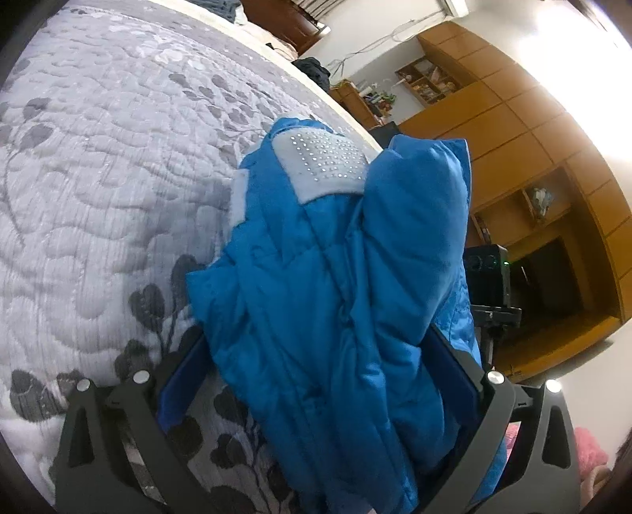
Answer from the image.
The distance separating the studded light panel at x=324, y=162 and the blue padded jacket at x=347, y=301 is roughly 5.6 cm.
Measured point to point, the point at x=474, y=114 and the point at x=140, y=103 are 233.5 cm apart.
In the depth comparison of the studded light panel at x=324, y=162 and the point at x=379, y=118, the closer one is the studded light panel at x=324, y=162.
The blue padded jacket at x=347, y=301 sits 8.5 cm from the camera.
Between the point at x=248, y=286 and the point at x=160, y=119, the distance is 14.6 cm.
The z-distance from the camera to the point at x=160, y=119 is 12.6 cm.
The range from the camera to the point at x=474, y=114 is 149.4 cm.
